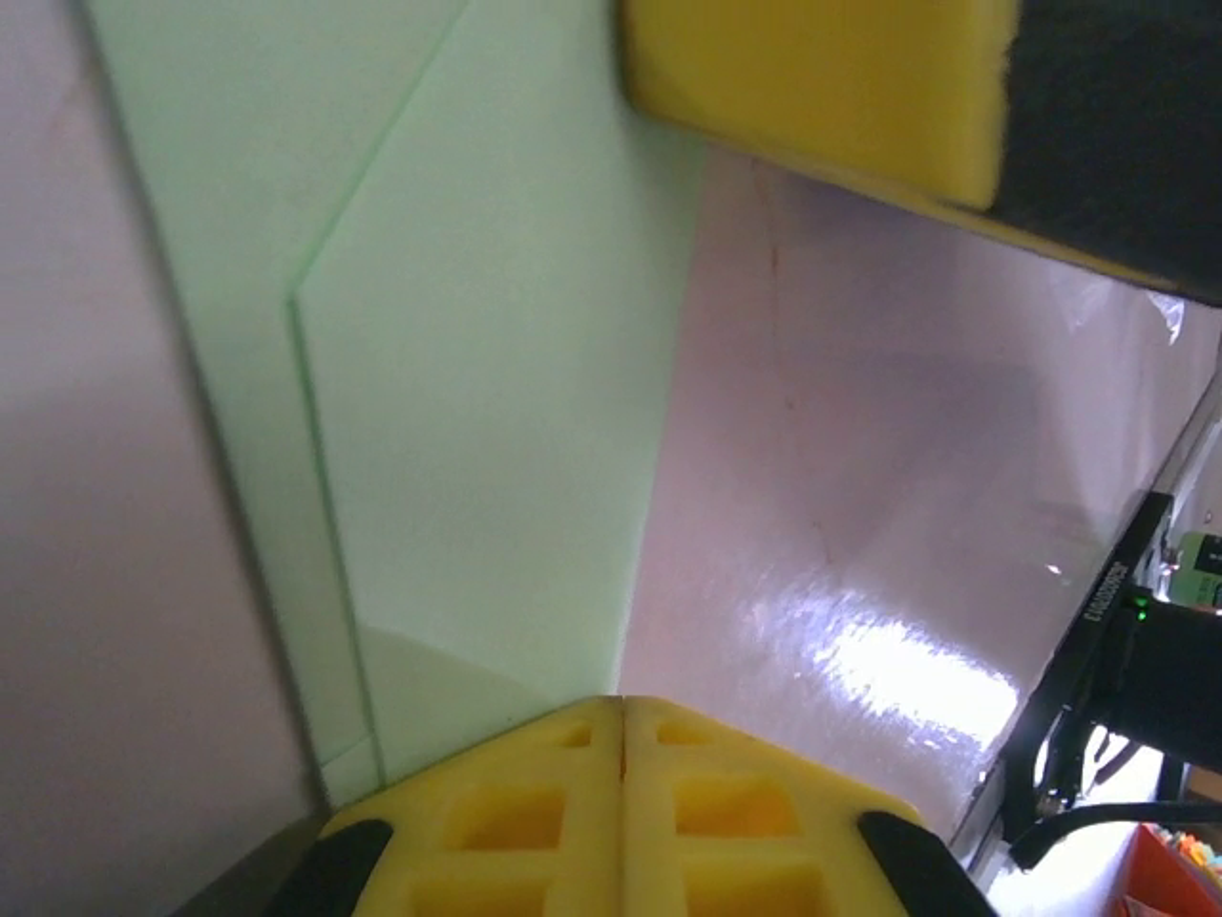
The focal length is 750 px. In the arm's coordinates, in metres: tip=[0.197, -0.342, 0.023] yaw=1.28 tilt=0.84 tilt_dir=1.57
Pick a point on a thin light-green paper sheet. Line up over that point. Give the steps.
Thin light-green paper sheet: pixel (487, 400)
Going straight down, the gripper lands at: (587, 716)
Error right in the image ≈ -0.014 m
Error up in the image ≈ 0.044 m
Image right, in the arm's axes = (cos(yaw), sin(yaw)) = (cos(1.28), sin(1.28)) = (0.287, 0.958)
Image up, in the arm's axes = (-sin(yaw), cos(yaw)) = (-0.958, 0.287)
Move = error right · image right + error up · image up = -0.014 · (0.287, 0.958) + 0.044 · (-0.958, 0.287) = (-0.046, -0.001) m
New position = tip + move = (0.197, -0.342) + (-0.046, -0.001) = (0.151, -0.343) m
Distance to move = √((-0.046)² + (-0.001)²) = 0.046 m
Lined up before the move (within 0.02 m)? 0.046 ≥ 0.02, so no
